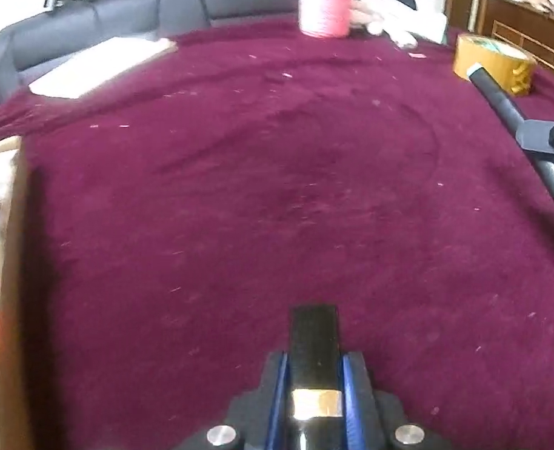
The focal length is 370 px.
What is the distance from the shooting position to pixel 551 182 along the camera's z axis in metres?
0.157

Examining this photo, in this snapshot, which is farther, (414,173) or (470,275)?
(414,173)

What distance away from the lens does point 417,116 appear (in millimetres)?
322

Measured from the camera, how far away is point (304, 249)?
201 mm

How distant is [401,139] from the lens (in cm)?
28.8

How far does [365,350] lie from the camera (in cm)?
15.3

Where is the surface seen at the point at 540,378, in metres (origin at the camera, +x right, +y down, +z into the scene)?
(0.122, 0.069, 0.130)

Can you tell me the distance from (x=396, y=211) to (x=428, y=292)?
6.3cm

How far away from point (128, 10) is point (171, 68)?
3.526 feet

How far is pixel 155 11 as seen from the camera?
1.234 metres

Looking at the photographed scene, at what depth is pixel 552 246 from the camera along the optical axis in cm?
19.2

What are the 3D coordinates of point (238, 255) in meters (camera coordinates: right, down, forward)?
(-0.021, 0.016, 0.201)

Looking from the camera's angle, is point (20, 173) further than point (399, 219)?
Yes

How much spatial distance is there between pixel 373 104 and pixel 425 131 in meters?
0.066

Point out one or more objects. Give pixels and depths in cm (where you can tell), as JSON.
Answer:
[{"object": "yellow tape roll", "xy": [495, 63], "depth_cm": 37.5}, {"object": "gold band", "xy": [313, 396]}, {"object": "cardboard box", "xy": [7, 318], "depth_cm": 14.3}, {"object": "white booklet", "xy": [104, 66], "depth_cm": 49.4}, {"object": "maroon tablecloth", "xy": [256, 196], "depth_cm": 23.9}]

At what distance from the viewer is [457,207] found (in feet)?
0.730

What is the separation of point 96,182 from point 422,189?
24.1cm

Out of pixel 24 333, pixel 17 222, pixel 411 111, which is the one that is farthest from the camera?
pixel 411 111
